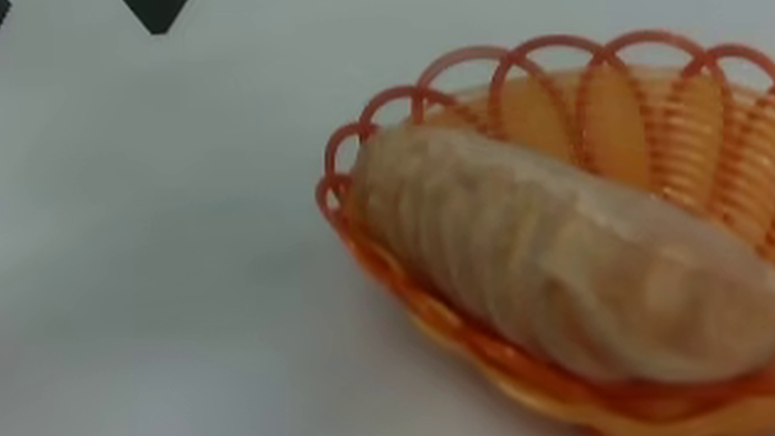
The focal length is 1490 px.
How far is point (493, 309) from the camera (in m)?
0.363
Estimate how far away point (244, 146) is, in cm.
54.3
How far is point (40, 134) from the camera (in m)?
0.577
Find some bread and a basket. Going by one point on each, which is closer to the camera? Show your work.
Bread: at (589, 269), depth ≈ 33.3 cm
Basket: at (773, 158), depth ≈ 43.0 cm
Depths: 33.3 < 43.0
Closer to the camera: bread
